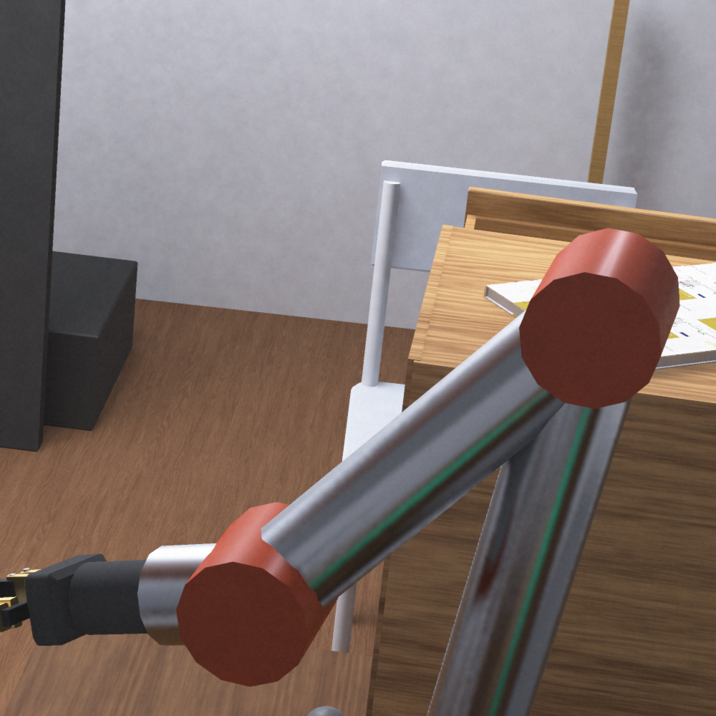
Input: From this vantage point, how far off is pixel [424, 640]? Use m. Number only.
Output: 1.55
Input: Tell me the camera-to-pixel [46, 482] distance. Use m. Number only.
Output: 4.25
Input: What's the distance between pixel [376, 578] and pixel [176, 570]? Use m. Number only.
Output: 2.74
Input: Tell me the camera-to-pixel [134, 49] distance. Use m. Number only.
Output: 5.02
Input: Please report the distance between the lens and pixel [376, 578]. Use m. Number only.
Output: 4.02
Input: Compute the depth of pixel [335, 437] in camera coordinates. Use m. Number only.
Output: 4.60
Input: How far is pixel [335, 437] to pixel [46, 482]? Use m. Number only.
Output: 0.66
